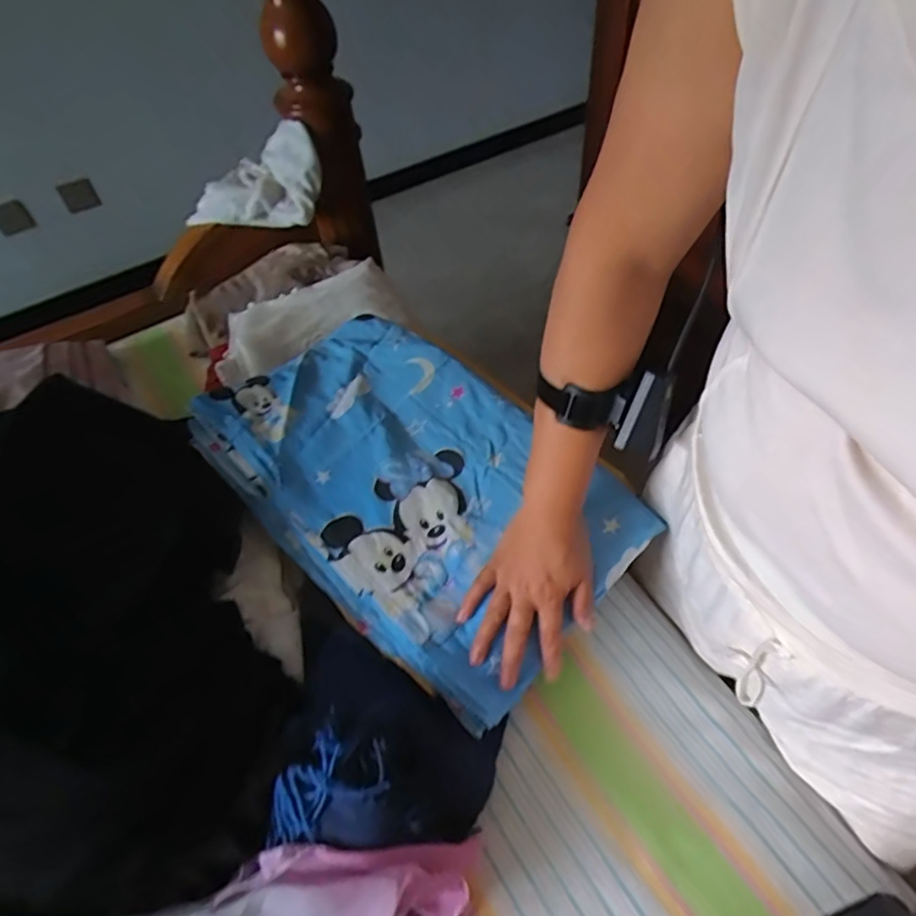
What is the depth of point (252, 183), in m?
0.922
